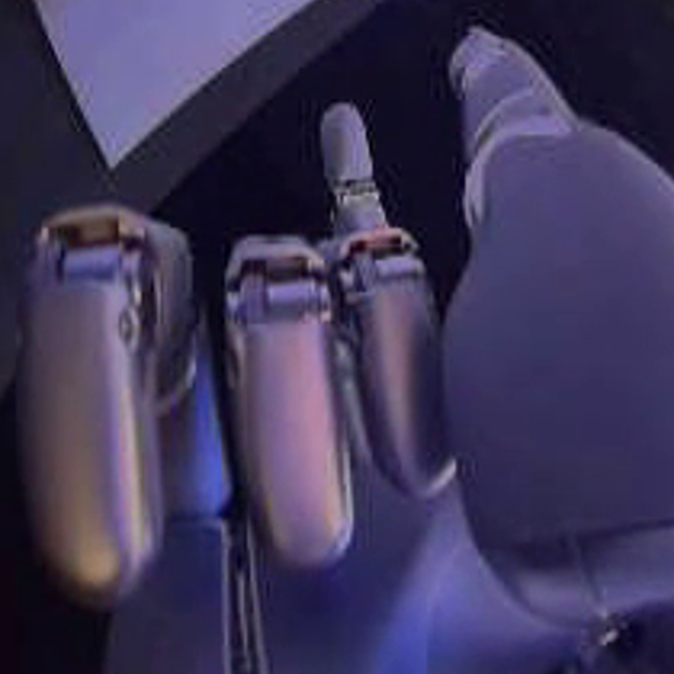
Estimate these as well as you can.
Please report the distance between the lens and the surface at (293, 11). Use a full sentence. The surface at (293, 11) has a depth from the camera of 0.255 meters.
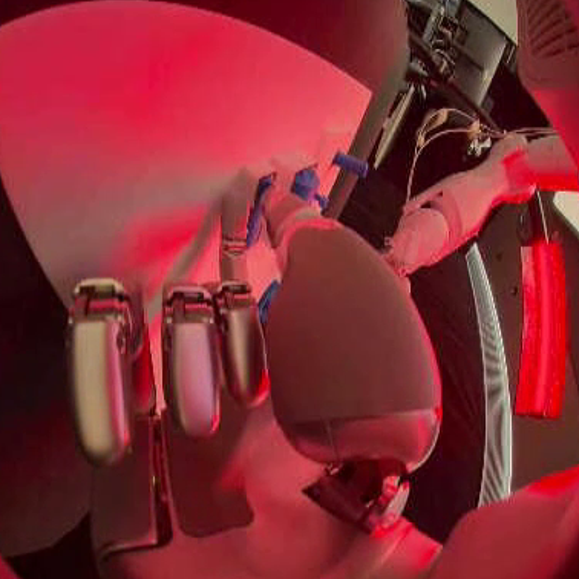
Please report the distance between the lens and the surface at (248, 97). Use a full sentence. The surface at (248, 97) has a depth from the camera of 0.085 meters.
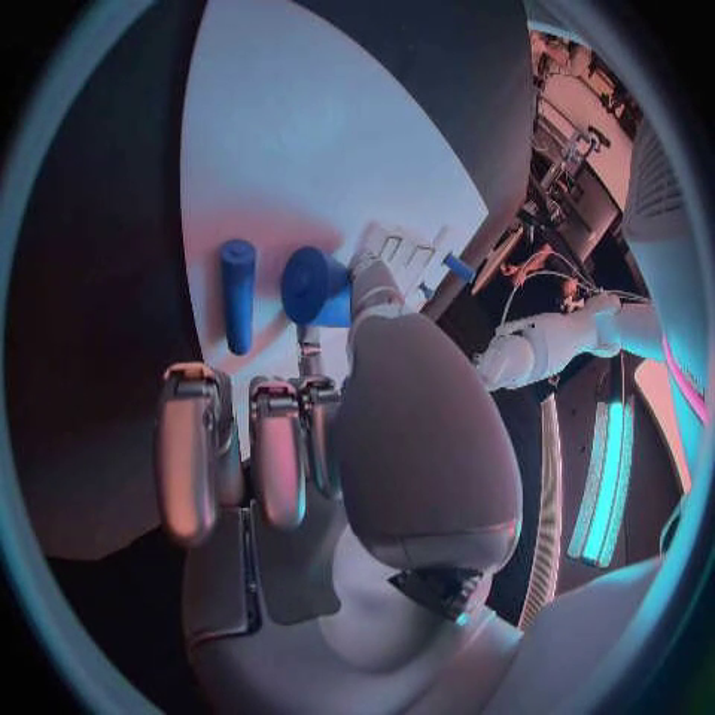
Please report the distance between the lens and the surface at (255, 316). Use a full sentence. The surface at (255, 316) has a depth from the camera of 0.111 meters.
